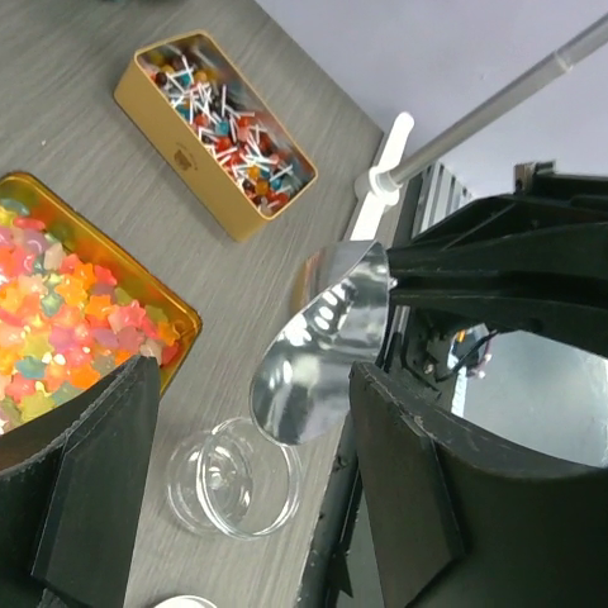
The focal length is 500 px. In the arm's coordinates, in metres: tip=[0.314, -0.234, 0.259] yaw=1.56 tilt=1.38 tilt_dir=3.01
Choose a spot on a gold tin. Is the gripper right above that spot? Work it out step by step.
Gold tin: at (139, 98)
Where the gripper would land: (58, 471)
Offset right in the picture: about 0.007 m
Offset up in the picture: about 0.320 m
Picture right, in the arm's axes = (cos(yaw), sin(yaw)) = (cos(1.56), sin(1.56)) = (0.011, 1.000)
Picture up, in the arm's axes = (-sin(yaw), cos(yaw)) = (-1.000, 0.011)
Move = offset right * picture right + offset up * picture up = 0.007 * (0.011, 1.000) + 0.320 * (-1.000, 0.011) = (-0.320, 0.011) m
Goal = tip + move = (0.314, -0.234) + (-0.320, 0.011) = (-0.006, -0.223) m
Distance to move = sqrt((-0.320)^2 + 0.011^2) = 0.320 m
Lined up (within 0.02 m)? 0.320 >= 0.02, so no
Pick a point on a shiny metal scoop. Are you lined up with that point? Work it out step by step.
Shiny metal scoop: at (331, 332)
Where the gripper would land: (58, 471)
Offset right in the picture: about 0.051 m
Offset up in the picture: about 0.031 m
Picture right, in the arm's axes = (cos(yaw), sin(yaw)) = (cos(1.56), sin(1.56)) = (0.011, 1.000)
Picture up, in the arm's axes = (-sin(yaw), cos(yaw)) = (-1.000, 0.011)
Move = offset right * picture right + offset up * picture up = 0.051 * (0.011, 1.000) + 0.031 * (-1.000, 0.011) = (-0.030, 0.051) m
Goal = tip + move = (0.314, -0.234) + (-0.030, 0.051) = (0.284, -0.183) m
Distance to move = sqrt((-0.030)^2 + 0.051^2) = 0.059 m
Lined up (within 0.02 m)? 0.059 >= 0.02, so no
